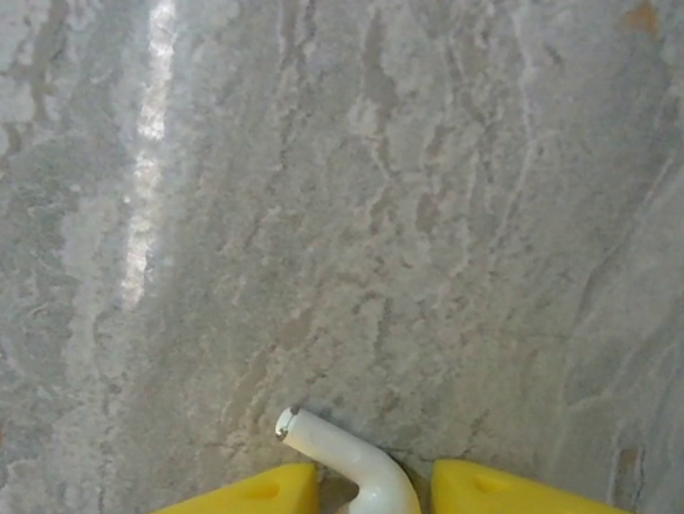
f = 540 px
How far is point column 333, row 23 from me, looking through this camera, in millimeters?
roughly 73 mm

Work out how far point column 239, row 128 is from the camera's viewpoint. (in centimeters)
roughly 7.8 cm

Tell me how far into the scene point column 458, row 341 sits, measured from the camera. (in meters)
roughly 0.083 m

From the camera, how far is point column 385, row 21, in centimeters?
roughly 7.2 cm

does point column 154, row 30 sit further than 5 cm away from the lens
yes

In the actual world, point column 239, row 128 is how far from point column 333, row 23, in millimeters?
roughly 19 mm

